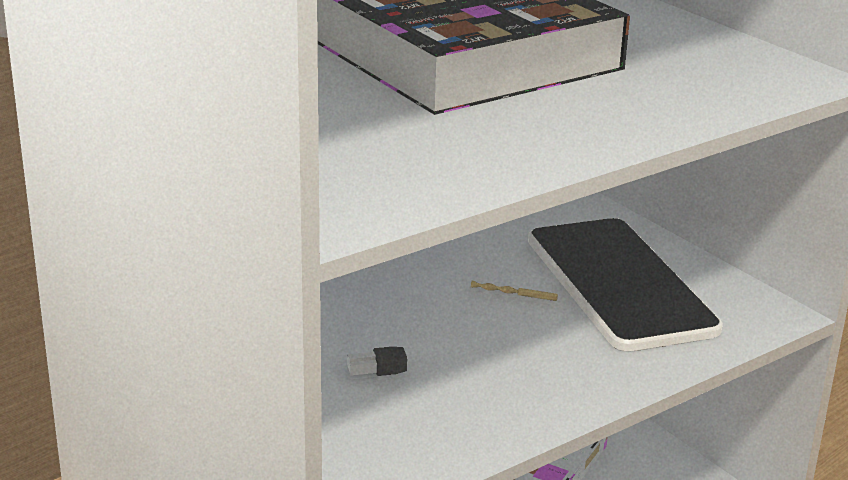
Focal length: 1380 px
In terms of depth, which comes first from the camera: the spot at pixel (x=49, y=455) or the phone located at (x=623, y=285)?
The phone located at (x=623, y=285).
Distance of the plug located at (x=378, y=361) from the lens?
766 millimetres.
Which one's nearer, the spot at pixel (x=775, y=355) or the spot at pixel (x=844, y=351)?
The spot at pixel (x=775, y=355).
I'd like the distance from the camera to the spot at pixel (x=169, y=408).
732 millimetres.
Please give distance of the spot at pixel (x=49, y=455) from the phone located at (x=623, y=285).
1571 millimetres.
